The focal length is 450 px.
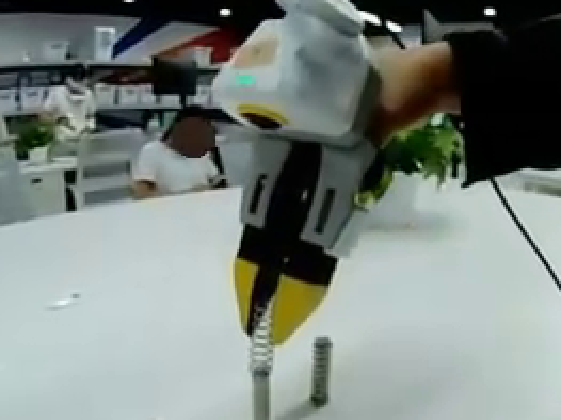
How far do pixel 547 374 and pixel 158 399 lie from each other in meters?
0.363

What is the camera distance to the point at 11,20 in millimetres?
4448

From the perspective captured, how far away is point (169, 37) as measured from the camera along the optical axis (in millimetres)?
5780

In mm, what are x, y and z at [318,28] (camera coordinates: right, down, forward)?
(16, -85, 198)

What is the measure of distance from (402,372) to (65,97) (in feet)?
14.810

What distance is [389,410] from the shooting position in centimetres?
32.5

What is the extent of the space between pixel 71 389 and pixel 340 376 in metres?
0.242

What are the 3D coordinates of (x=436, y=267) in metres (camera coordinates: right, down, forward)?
(0.250, 0.090, 0.692)

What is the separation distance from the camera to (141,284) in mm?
607

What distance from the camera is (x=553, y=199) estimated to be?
1.560m

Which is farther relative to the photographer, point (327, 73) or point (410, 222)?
point (410, 222)

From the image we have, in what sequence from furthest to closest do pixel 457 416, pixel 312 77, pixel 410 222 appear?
1. pixel 410 222
2. pixel 457 416
3. pixel 312 77

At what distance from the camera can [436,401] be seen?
0.333m

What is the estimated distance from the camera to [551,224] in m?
1.074

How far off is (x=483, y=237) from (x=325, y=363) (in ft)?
2.329

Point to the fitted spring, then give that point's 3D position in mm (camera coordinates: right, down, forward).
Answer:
[321,369], at (31, 124, 334)

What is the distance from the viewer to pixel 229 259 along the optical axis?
0.732 metres
